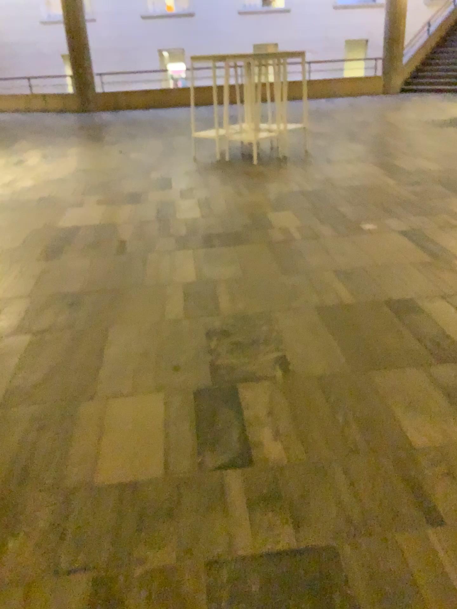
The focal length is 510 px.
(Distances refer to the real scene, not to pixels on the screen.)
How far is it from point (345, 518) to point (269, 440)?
14.9 inches

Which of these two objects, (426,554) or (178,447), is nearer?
(426,554)

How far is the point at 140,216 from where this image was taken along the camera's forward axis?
4.23 meters

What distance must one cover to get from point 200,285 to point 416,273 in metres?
1.23

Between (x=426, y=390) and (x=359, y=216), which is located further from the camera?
(x=359, y=216)

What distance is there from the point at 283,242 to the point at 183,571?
249 centimetres

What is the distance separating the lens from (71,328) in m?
2.51

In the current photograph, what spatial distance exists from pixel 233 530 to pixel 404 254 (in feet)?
7.47

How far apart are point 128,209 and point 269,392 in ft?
9.55

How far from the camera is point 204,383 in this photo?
6.70 feet

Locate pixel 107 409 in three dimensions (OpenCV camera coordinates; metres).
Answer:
(-0.45, 0.42, 1.91)

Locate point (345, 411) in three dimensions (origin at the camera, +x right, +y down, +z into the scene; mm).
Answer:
(420, 406, 1822)

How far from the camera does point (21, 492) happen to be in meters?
1.55

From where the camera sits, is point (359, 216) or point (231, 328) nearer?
point (231, 328)

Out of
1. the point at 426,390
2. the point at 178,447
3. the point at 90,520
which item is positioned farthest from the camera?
the point at 426,390

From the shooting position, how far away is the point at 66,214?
4418mm

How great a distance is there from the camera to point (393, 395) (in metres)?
1.89

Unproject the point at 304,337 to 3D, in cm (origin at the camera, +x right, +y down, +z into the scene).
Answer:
(35, 18, 231)

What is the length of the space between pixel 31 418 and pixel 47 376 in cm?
28

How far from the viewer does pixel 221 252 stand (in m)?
3.37

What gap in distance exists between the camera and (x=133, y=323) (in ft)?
8.26

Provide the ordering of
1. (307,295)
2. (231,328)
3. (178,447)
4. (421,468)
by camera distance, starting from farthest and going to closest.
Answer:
(307,295)
(231,328)
(178,447)
(421,468)

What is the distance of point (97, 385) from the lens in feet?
6.74
